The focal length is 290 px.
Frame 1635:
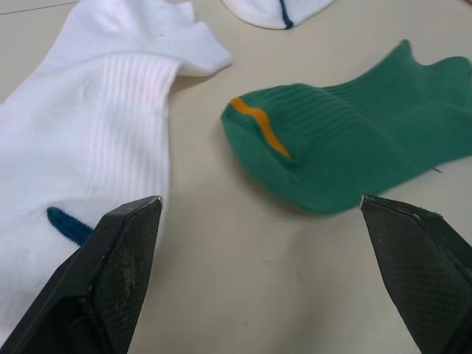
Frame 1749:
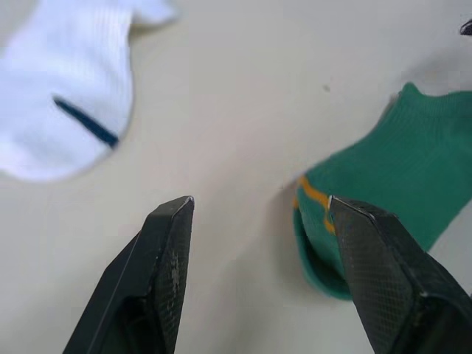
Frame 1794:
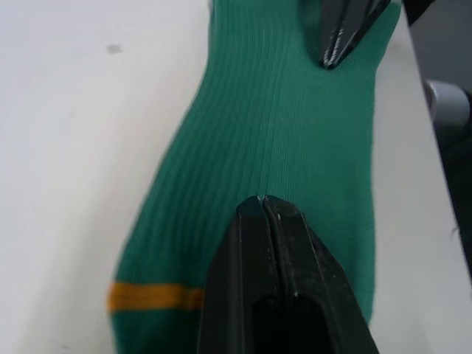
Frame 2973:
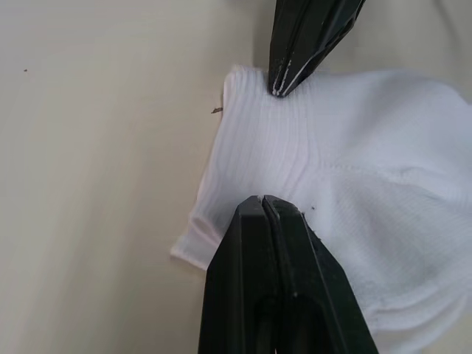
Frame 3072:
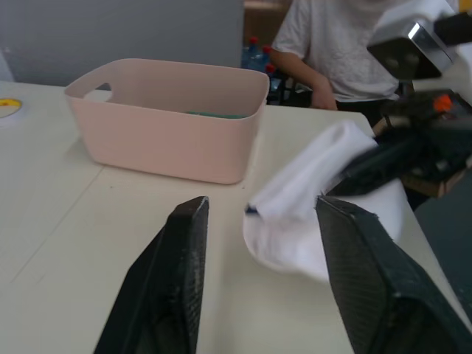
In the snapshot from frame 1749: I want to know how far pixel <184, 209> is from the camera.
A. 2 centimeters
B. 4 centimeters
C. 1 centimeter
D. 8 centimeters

D.

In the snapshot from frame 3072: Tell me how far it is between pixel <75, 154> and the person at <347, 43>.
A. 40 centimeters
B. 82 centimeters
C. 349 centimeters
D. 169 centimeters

B.

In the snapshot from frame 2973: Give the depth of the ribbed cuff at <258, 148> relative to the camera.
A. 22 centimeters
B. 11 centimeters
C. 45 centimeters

B.

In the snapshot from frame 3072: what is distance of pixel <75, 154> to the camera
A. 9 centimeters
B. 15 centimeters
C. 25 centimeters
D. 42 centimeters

D.

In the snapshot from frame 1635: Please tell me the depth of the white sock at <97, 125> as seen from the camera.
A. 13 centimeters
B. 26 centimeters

A.

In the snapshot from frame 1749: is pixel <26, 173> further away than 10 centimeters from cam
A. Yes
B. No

A.

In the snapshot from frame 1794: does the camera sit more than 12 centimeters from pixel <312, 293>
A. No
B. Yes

A.

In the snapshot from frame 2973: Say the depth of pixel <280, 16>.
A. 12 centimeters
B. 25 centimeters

A.

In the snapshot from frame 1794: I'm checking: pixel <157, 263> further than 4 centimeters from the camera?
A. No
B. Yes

B.

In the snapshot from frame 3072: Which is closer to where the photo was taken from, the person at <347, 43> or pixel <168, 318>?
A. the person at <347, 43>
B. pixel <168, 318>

B.

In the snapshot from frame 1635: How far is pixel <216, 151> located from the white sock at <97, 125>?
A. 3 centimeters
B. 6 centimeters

B.

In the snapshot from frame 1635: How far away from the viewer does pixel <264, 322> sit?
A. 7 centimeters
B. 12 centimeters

B.

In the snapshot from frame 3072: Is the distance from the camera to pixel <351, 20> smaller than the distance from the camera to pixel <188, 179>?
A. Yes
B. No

B.

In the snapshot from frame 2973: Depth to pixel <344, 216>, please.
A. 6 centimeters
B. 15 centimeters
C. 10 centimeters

C.

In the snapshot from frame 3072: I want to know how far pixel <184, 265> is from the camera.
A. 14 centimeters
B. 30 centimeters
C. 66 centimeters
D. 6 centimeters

D.

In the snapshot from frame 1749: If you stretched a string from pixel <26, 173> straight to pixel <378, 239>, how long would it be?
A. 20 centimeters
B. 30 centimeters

A.

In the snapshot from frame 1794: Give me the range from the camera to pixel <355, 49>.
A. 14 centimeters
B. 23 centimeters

A.

